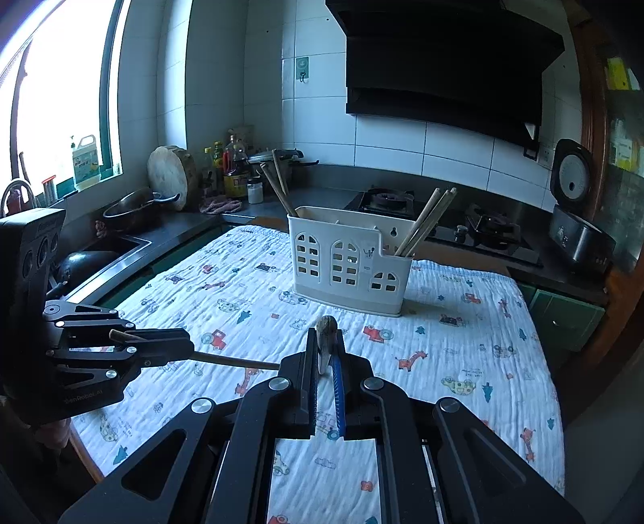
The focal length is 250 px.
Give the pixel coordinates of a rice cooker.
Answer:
(580, 238)

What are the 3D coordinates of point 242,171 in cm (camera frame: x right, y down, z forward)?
(-34.3, -44.7, 97.6)

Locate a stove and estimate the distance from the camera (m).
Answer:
(387, 200), 0.855 m

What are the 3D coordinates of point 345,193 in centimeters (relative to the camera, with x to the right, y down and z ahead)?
(11.4, -37.5, 110.7)

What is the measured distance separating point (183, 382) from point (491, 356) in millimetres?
443

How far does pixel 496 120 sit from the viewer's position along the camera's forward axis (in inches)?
27.59

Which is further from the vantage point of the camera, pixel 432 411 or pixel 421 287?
pixel 421 287

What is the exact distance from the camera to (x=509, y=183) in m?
0.856

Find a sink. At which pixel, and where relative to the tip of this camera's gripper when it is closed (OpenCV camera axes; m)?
(117, 246), offset (-0.766, -0.142, 0.566)

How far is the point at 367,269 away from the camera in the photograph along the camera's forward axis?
1.179 ft

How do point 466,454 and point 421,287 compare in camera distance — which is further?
point 421,287

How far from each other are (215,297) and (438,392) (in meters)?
0.392

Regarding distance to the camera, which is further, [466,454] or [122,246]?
[122,246]

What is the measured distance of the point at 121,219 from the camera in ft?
2.331

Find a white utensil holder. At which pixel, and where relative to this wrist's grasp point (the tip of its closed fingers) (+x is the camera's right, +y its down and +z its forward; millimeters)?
(346, 262), offset (37, -54, 236)

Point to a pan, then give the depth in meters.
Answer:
[137,204], 0.755 meters

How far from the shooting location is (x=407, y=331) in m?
0.357

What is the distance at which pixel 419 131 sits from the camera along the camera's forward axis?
92.5 cm

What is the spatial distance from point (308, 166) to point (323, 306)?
986 millimetres

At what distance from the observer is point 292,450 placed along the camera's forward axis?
0.206 metres

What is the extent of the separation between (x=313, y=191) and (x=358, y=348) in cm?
94.5

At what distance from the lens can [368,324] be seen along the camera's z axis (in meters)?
0.373
